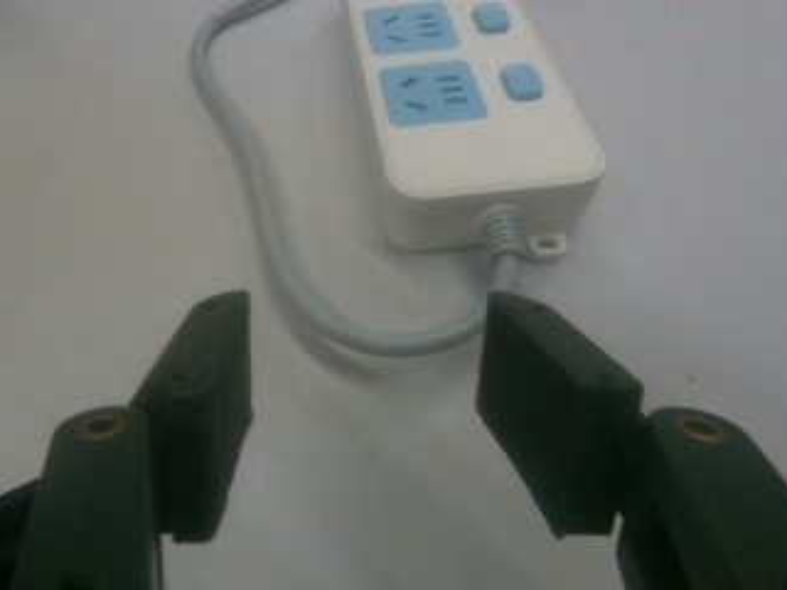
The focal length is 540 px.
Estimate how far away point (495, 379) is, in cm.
9.4
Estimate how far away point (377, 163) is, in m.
0.183
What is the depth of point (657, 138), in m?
0.212
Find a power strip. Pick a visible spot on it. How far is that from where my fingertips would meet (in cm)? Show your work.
Where the fingertips would meet: pixel (360, 335), depth: about 11.2 cm
Power strip: pixel (480, 141), depth: about 17.5 cm
Forward = object depth - fingertip depth = 17.5 - 11.2 = 6.3 cm
Right of the fingertips: about 4.5 cm
Down from the fingertips: about -5.9 cm
Distance = sqrt(forward^2 + right^2 + down^2) = sqrt(6.3^2 + 4.5^2 + (-5.9)^2) = 9.7 cm
